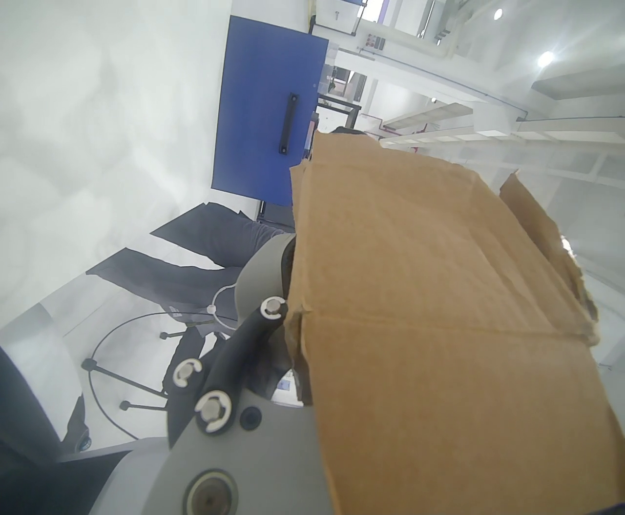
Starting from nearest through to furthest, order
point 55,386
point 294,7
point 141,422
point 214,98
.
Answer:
point 214,98, point 55,386, point 141,422, point 294,7

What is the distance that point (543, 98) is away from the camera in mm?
4016

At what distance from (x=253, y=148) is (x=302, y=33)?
0.922 feet

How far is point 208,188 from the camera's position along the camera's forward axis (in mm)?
525

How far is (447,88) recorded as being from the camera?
429.9cm

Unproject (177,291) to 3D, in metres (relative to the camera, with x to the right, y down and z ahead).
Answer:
(-0.418, 0.112, 0.763)

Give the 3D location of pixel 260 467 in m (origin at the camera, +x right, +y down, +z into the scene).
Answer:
(-0.010, 0.048, 0.051)

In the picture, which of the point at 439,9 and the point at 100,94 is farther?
the point at 439,9

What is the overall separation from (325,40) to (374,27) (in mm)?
5451

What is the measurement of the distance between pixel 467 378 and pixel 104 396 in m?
1.850

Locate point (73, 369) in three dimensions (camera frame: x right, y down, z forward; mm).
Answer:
(-626, 307, 591)

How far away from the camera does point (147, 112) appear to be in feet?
0.901

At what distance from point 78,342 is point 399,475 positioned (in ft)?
4.828

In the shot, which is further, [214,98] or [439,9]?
[439,9]

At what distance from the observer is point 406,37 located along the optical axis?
164.00 inches

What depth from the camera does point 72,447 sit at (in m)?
0.547

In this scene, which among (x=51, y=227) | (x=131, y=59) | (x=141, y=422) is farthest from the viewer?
(x=141, y=422)

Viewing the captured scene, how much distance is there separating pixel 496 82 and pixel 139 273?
658.7cm

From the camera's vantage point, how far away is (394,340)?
0.222 feet

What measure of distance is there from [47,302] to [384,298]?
1.254 metres

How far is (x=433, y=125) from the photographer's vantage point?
20.488 ft

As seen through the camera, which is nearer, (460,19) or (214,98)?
(214,98)

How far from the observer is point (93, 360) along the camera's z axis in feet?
3.675
